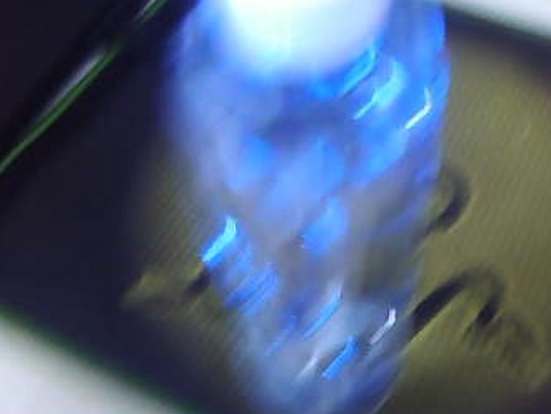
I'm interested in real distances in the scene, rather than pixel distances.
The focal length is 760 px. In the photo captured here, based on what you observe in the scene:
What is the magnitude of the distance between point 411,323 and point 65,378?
164 millimetres

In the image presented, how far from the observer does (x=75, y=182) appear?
335mm

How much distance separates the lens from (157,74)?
0.37m

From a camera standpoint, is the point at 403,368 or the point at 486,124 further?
the point at 486,124

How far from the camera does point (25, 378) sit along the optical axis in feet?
1.16

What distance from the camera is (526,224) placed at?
1.015ft

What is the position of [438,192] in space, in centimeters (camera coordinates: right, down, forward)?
(7.0, -0.6, 32.1)

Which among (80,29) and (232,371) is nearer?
(232,371)

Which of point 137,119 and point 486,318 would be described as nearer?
point 486,318

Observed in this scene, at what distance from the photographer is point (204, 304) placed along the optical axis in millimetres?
299

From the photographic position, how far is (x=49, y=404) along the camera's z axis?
0.35 m

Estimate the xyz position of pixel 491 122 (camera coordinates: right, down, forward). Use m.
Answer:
(0.099, -0.039, 0.341)

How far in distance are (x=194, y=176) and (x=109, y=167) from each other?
38 millimetres

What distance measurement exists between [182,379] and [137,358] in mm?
20

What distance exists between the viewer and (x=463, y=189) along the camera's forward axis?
321 mm

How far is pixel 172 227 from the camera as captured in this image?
320 mm

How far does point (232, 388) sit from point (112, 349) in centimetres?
4.9

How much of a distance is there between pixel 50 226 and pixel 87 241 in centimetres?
1.8

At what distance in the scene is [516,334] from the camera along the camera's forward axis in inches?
11.11

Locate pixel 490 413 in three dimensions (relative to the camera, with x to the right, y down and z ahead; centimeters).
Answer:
(7.7, 7.4, 26.7)
